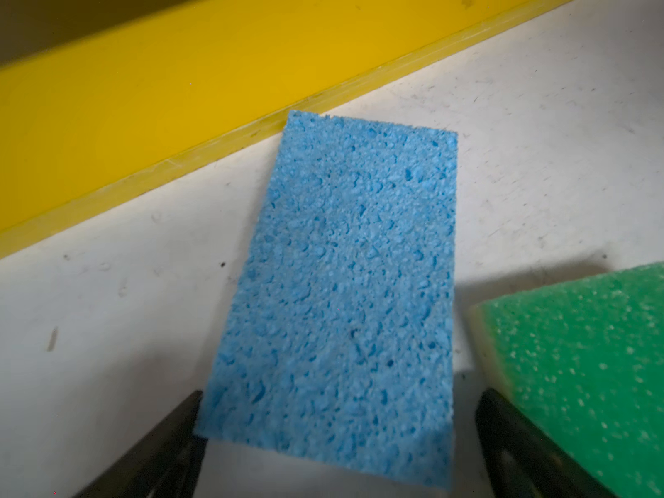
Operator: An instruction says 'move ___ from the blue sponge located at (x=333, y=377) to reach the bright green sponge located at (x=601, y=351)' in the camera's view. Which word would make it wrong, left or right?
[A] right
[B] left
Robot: [B]
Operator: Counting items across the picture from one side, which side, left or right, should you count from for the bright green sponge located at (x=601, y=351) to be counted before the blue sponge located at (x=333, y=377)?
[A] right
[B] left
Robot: [A]
